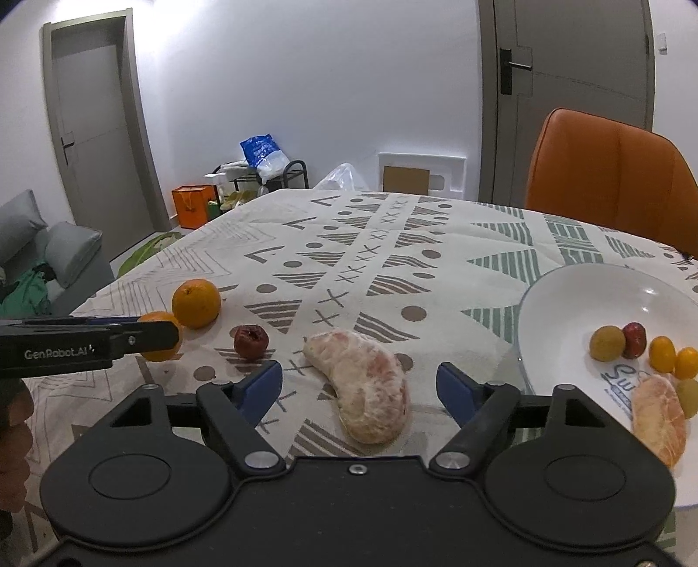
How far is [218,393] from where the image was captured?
0.083 m

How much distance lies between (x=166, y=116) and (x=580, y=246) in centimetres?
282.3

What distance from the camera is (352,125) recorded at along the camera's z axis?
161.5 centimetres

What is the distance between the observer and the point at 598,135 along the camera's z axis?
0.477m

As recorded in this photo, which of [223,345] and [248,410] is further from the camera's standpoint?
[223,345]

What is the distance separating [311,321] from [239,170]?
1894 millimetres

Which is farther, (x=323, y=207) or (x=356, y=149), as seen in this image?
(x=356, y=149)

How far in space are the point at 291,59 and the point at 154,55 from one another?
140.8cm

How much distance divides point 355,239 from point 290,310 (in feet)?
0.441

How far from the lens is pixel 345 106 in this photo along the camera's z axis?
1.569 m

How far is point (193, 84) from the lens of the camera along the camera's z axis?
1.826 m

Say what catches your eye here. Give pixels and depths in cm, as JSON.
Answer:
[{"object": "peeled pomelo wedge", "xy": [362, 386], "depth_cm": 17.5}, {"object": "white ceramic plate", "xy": [580, 314], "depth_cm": 19.6}]

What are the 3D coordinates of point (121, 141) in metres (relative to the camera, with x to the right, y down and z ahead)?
(-1.844, -1.148, 1.974)

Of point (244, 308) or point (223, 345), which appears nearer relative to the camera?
point (223, 345)

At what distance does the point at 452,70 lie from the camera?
124.2 cm

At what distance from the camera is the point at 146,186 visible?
7.391 ft

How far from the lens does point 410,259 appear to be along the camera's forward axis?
30.1 centimetres

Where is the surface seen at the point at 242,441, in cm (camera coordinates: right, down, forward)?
(-2.3, 3.4, 6.1)
